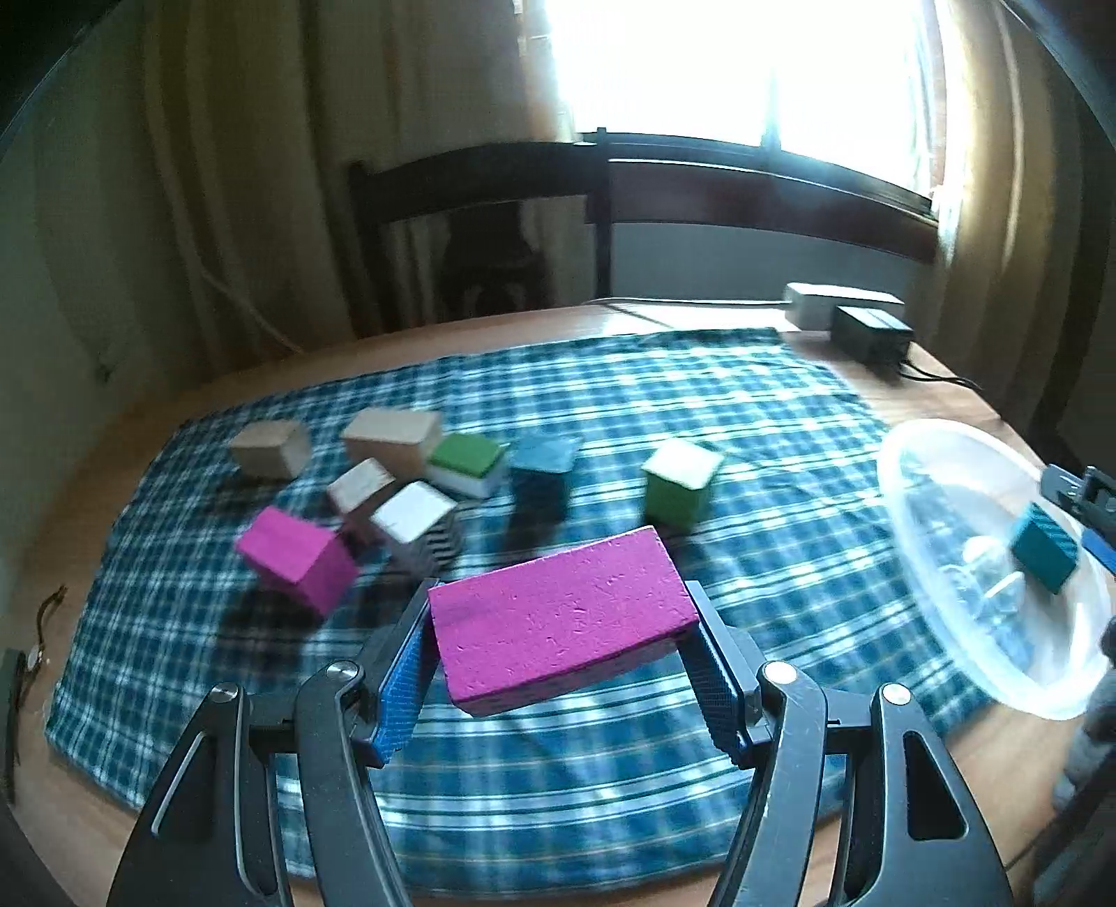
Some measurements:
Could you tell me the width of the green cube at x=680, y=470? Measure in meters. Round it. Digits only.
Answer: 0.03
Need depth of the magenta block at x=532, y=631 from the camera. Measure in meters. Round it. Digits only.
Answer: 0.09
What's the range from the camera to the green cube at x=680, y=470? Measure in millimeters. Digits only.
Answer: 197
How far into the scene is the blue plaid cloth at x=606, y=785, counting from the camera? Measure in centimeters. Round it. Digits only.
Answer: 12
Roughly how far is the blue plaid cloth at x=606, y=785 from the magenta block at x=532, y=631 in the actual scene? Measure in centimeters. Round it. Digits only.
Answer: 9
